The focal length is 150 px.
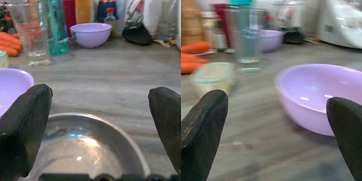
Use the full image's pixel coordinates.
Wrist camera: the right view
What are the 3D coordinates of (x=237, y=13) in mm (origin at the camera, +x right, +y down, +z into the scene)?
(-70, -161, 314)

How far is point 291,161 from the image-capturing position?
0.17m

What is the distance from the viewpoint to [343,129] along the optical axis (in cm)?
8.4

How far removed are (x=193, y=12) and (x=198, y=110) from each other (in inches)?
22.88

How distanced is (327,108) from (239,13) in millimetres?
292

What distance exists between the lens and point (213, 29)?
0.54m

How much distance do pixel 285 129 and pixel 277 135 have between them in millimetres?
16

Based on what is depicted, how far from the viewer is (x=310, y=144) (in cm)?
19.4

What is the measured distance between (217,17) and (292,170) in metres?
0.55

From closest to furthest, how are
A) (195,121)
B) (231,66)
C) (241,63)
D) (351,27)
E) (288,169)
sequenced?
1. (195,121)
2. (288,169)
3. (231,66)
4. (241,63)
5. (351,27)

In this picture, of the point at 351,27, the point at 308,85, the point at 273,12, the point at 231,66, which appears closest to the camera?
the point at 308,85

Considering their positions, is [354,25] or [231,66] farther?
[354,25]

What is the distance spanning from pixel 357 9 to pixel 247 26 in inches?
18.37

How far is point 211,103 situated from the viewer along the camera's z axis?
76 mm

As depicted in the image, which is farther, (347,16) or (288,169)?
(347,16)

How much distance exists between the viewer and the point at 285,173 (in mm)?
160

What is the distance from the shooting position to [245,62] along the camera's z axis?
0.38 metres

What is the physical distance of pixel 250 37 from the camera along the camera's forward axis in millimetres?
353

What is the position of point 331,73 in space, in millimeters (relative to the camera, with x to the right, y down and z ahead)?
(102, -29, 262)

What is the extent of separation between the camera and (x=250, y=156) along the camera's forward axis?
0.584 ft

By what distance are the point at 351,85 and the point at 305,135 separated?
0.374 feet

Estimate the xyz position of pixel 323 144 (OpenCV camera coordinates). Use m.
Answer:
(0.066, 0.068, 0.194)

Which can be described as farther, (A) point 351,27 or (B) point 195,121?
(A) point 351,27
